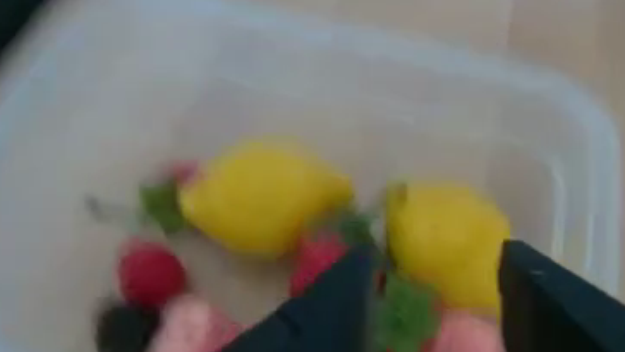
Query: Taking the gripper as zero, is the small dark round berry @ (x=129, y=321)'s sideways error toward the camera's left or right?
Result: left
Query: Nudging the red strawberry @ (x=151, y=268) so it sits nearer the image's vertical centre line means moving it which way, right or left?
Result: right
